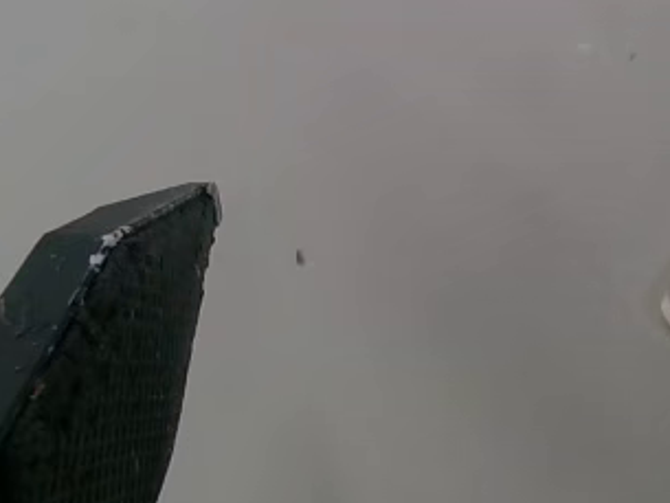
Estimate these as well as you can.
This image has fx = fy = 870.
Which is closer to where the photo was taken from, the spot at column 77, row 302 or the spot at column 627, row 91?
the spot at column 77, row 302
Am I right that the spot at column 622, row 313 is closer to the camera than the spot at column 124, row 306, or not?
no
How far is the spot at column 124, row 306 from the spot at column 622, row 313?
approximately 14.5 cm
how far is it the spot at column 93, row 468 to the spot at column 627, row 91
approximately 19.3 cm
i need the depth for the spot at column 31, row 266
approximately 7.6 cm
